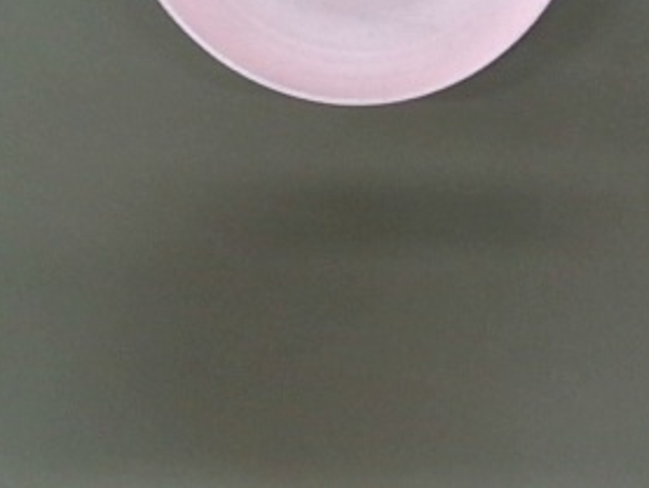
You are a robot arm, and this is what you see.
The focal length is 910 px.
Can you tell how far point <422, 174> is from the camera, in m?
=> 0.445 meters
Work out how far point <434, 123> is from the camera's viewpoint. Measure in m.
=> 0.433 meters
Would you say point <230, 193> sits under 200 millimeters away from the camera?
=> No
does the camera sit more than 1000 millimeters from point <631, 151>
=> No
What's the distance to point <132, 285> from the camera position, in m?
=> 0.490 meters
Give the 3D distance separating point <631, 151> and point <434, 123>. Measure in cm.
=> 9.6 centimeters
